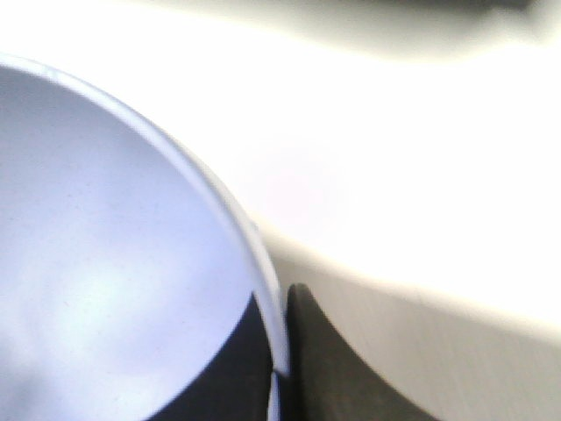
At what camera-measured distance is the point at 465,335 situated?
0.410 meters

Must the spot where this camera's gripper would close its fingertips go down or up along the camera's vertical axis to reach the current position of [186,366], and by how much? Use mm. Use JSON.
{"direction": "down", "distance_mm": 22}

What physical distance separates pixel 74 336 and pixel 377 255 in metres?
0.349

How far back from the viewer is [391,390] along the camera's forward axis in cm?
6.7

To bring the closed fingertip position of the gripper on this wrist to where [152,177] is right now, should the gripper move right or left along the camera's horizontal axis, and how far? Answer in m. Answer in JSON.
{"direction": "left", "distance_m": 0.041}

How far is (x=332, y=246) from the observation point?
464mm

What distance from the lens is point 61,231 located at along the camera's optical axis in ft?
0.480

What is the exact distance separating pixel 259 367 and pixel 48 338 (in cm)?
10.8

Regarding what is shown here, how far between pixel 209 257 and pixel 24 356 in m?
0.075

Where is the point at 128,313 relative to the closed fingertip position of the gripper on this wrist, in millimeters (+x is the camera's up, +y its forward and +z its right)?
(-7, 31, -54)

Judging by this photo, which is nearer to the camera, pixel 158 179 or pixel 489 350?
pixel 158 179

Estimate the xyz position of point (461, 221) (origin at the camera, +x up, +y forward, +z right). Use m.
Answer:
(-0.018, 0.383, 0.158)

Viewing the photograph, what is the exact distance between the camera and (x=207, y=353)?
14.0 cm

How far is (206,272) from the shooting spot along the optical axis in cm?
14.0

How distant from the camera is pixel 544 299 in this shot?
0.427 meters

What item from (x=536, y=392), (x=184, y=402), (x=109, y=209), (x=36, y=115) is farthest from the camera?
(x=536, y=392)

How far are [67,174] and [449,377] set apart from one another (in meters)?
0.364

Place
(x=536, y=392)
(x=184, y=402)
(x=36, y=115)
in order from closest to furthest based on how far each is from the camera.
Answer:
1. (x=184, y=402)
2. (x=36, y=115)
3. (x=536, y=392)

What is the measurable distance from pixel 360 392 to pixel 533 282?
41.8 centimetres

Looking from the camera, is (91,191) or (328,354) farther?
(91,191)

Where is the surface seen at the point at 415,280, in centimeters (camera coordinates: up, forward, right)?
(-8.2, 45.1, 13.8)

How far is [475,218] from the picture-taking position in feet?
1.235

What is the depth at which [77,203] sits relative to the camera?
0.464 ft

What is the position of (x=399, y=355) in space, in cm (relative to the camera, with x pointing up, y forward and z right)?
(-14.1, 39.4, 10.5)

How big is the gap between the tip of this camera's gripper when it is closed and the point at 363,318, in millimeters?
320
